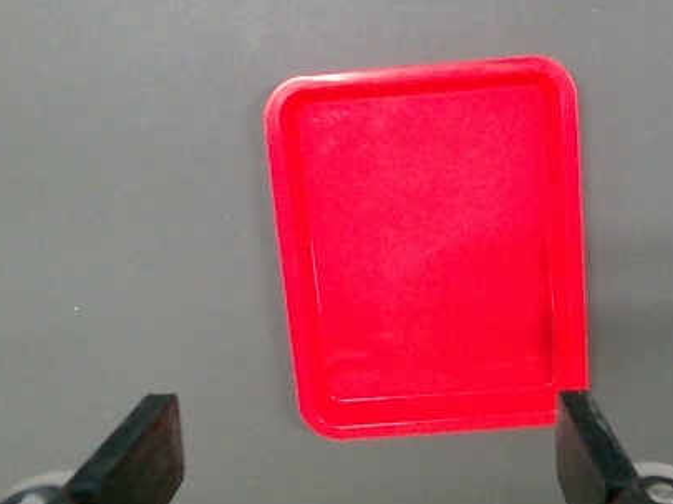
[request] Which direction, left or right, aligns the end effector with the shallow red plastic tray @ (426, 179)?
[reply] right
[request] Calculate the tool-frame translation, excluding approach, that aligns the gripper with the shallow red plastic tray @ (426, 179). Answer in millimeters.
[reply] right by 23 mm; up by 36 mm
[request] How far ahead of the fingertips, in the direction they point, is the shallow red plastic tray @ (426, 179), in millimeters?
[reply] approx. 410 mm
